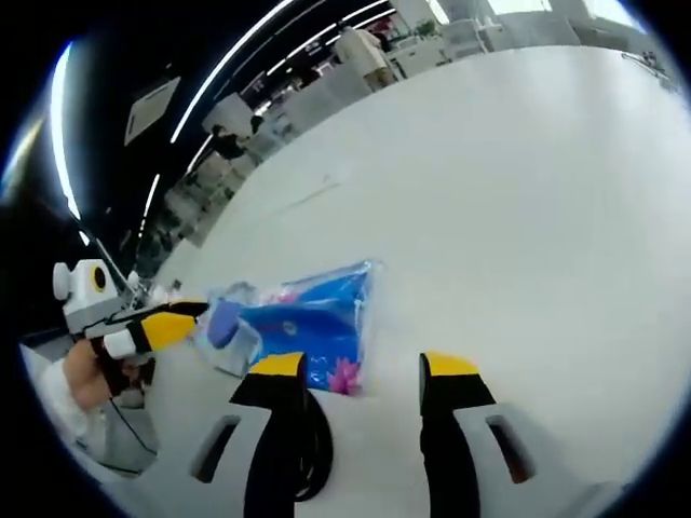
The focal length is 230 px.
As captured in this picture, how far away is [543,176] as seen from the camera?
0.144 meters

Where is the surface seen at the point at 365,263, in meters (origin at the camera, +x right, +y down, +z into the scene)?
(0.007, 0.010, 0.208)

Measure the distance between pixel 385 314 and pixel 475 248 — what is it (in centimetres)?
8.3

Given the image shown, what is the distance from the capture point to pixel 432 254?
6.83 inches

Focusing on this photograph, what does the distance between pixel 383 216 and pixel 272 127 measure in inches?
123.37

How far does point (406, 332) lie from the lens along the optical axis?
0.483ft

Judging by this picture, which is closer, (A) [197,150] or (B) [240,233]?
(B) [240,233]

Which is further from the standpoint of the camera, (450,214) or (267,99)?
(267,99)

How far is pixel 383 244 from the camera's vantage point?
210mm

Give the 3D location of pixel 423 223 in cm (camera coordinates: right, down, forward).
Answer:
(5.9, -2.6, 19.7)

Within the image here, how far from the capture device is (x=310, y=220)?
1.051 ft

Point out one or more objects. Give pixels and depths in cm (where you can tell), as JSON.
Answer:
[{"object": "blue tissue pack", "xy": [308, 324], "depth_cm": 17.3}, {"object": "black cable coil", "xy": [313, 442]}]

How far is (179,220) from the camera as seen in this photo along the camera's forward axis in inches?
151.20

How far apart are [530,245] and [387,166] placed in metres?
0.215

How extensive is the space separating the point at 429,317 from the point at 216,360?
10.53 inches

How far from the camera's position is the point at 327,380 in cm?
15.1

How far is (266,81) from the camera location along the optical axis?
2.551 meters

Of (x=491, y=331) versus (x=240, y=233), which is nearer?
(x=491, y=331)
